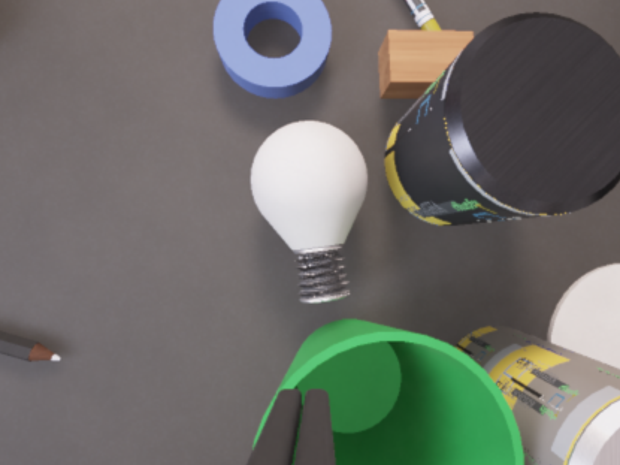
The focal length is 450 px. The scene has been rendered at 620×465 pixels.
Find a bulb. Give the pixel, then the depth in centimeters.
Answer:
[311, 199], 19.9 centimeters

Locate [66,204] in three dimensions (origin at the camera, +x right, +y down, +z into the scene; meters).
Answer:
(-0.131, -0.016, 0.250)

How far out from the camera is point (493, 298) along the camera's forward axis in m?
0.258

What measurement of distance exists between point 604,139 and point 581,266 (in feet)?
0.452

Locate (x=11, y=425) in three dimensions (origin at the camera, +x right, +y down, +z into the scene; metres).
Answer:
(-0.154, 0.099, 0.246)

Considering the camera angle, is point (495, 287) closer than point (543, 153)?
No

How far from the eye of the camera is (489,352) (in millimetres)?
219

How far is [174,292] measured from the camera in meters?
0.251

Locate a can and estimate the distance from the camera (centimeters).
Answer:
(598, 423), 13.8 centimeters

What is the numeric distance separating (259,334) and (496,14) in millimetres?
238

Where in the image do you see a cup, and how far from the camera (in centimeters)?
[408, 414], 23.2 centimeters

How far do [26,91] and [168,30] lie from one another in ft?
0.273

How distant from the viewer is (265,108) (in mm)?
255

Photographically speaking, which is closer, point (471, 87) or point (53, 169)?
point (471, 87)

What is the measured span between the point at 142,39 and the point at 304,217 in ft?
0.478

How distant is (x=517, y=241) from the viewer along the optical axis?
26.0cm

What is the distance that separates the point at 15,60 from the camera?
250 mm

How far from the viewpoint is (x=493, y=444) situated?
16.2cm

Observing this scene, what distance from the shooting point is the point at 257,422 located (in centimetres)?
25.1

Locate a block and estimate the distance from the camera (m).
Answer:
(416, 60), 0.231 m
